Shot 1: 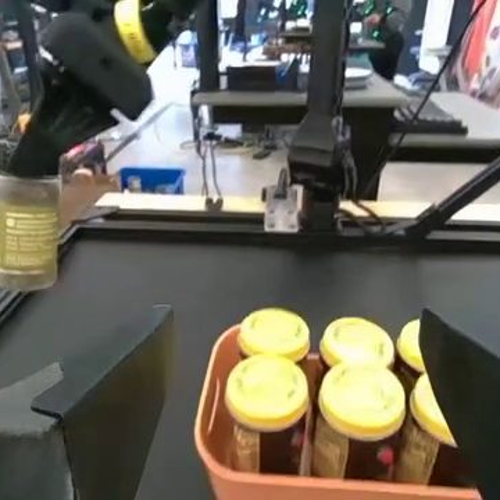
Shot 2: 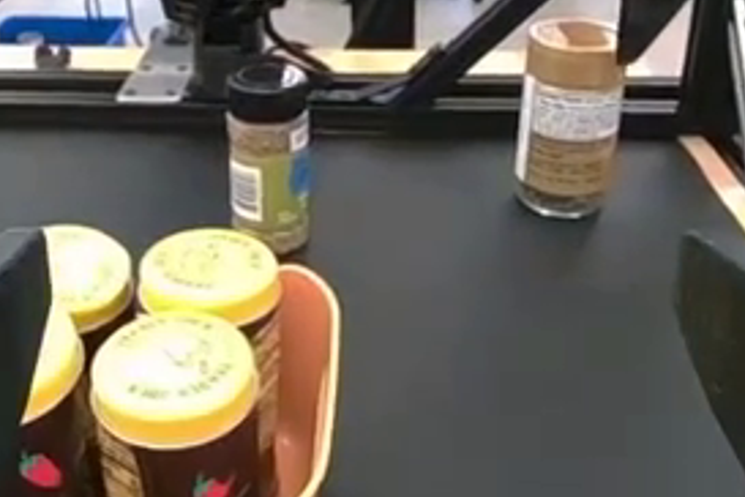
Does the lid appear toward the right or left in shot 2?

left

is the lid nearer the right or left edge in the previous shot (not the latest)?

right

